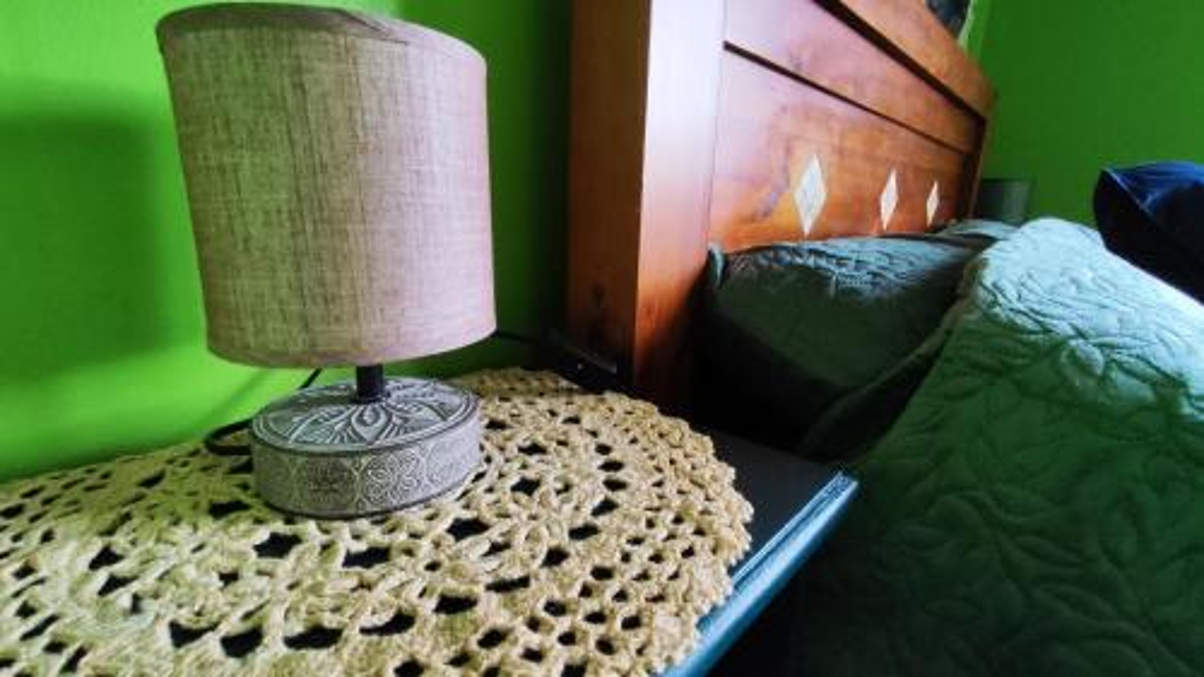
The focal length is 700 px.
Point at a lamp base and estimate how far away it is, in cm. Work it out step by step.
Location: (364, 449)
Endpoints: (254, 463), (480, 432)
Apparent size = √((480 − 254)² + (463 − 432)²) = 228 px
Actual size ≈ 12.0 cm
Depth = focal length × actual size ÷ apparent size = 700 × 12.0 ÷ 228 = 36.8 cm
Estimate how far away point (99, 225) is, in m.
0.393
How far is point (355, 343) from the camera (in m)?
0.327
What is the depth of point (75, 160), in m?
0.380
